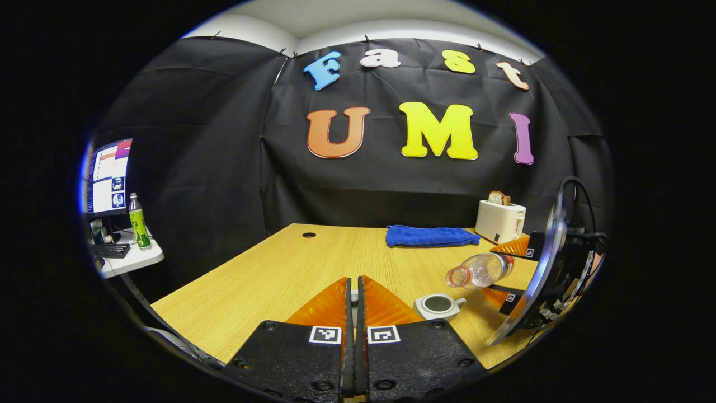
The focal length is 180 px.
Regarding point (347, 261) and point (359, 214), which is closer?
point (347, 261)

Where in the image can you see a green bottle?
[138, 221]

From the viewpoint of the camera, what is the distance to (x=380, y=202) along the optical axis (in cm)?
72.5

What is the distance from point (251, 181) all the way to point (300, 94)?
58.8cm

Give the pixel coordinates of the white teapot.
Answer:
(438,305)

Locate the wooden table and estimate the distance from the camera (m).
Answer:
[291,268], 0.385 m

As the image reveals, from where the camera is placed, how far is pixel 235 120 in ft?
1.96

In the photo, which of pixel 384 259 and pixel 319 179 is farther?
pixel 319 179

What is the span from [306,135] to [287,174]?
231 millimetres

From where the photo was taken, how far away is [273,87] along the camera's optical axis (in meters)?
0.74

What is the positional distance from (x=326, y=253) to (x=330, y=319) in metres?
0.42

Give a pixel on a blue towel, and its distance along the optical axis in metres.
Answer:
(430, 235), 0.570 metres

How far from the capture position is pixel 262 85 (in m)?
0.67

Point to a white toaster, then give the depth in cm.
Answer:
(499, 221), 46.6 cm

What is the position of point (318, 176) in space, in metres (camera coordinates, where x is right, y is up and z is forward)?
(-0.165, 0.142, 0.757)

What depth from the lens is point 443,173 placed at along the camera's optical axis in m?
0.66

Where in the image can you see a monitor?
(106, 176)

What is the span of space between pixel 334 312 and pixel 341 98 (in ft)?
3.05

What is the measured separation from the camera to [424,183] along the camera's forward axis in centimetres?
67.4

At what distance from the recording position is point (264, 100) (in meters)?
0.72

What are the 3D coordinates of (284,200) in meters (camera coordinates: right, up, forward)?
(-0.352, 0.026, 0.825)

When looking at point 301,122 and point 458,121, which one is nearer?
point 458,121

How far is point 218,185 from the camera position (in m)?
0.59
